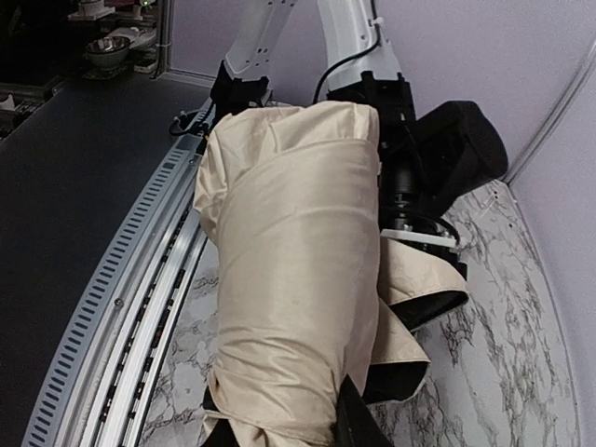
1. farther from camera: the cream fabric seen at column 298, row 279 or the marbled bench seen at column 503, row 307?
the marbled bench
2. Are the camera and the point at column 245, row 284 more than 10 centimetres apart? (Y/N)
N
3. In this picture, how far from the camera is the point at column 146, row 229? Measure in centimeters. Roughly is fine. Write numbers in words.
forty-two centimetres
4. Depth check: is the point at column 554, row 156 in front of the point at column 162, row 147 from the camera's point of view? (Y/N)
N
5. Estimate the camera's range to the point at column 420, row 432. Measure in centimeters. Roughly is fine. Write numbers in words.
seven centimetres
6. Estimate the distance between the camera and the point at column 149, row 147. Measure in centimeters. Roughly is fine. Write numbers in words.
fifty-three centimetres
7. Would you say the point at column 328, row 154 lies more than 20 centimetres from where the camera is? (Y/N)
N
